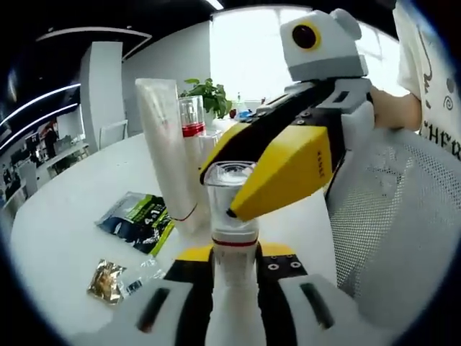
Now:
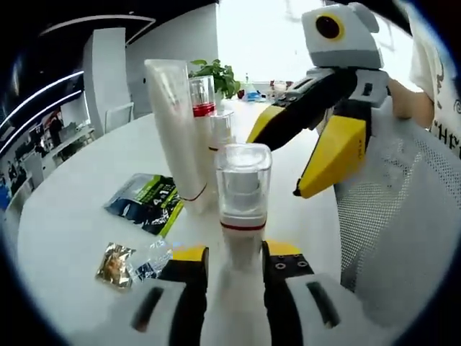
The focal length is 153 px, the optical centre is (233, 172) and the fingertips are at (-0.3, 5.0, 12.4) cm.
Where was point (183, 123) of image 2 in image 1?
[172, 143]
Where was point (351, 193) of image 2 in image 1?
[343, 206]
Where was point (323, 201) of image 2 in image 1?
[315, 216]
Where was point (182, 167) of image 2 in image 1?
[171, 186]
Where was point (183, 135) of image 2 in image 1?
[172, 155]
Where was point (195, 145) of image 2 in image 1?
[184, 164]
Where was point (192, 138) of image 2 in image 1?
[181, 158]
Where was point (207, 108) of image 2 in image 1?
[196, 128]
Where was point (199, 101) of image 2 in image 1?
[188, 121]
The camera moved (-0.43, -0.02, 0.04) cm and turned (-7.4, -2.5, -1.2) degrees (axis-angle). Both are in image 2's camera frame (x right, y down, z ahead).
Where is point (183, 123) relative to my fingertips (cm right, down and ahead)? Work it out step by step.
In image 1: (172, 143)
Lens distortion: small
Corrected for the turn = (172, 143) rotated by (7.4, 2.5, 1.2) degrees = (179, 121)
Parallax in x = 179 - 183 = -4 px, too small to triangulate
Depth ≈ 13.5 cm
Right of the camera ≈ -4.8 cm
Down from the camera ≈ -4.7 cm
From the fingertips = (right, down, depth) - fingertips = (-4.8, -4.7, 13.5) - (-0.3, 5.0, 12.4) = (-4.5, -9.7, 1.1) cm
Would the fingertips close on that exact spot? no
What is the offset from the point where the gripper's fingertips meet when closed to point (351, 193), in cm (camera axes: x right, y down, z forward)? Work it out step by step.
In image 1: (343, 206)
Lens distortion: too large to triangulate
Depth ≈ 18.9 cm
Right of the camera ≈ 18.8 cm
Down from the camera ≈ 3.4 cm
From the fingertips = (right, down, depth) - fingertips = (18.8, 3.4, 18.9) - (-0.3, 5.0, 12.4) = (19.1, -1.6, 6.5) cm
Would the fingertips close on that exact spot? no
